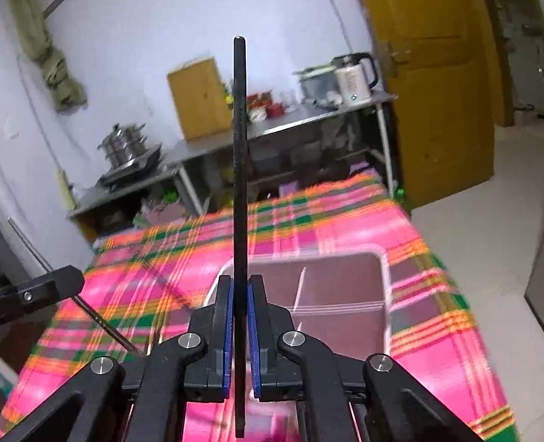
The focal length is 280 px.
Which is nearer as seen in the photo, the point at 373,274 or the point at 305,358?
the point at 305,358

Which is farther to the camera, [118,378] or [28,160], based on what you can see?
[28,160]

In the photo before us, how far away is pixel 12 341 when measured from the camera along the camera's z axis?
138.8 centimetres

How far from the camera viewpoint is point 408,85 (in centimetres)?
122.3

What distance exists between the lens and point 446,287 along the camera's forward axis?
306mm

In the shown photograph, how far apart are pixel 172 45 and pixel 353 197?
1.457 metres

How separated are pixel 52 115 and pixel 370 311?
1.858m

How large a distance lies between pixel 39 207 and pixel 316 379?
1575 mm

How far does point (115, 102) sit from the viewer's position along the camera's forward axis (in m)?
1.468

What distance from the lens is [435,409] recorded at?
50mm

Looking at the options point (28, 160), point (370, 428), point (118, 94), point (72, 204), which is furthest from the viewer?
point (118, 94)

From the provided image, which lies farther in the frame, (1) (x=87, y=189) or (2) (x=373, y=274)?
(1) (x=87, y=189)

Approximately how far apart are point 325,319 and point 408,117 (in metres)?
1.432

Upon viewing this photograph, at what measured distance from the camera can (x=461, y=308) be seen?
0.900 ft

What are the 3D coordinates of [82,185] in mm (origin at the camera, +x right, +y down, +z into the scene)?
(-1157, -216, 1447)

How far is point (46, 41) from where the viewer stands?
101.0 cm

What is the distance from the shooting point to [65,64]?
1236 millimetres

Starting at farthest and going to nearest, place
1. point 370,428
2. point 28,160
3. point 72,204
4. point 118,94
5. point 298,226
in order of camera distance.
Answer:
point 118,94 → point 72,204 → point 28,160 → point 298,226 → point 370,428

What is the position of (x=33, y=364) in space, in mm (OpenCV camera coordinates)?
(-455, 294, 353)

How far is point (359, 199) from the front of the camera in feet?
1.837

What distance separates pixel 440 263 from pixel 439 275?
3.5cm

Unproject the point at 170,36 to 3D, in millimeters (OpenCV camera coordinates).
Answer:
(-564, -1088, 1325)

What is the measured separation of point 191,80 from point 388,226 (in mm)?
1438
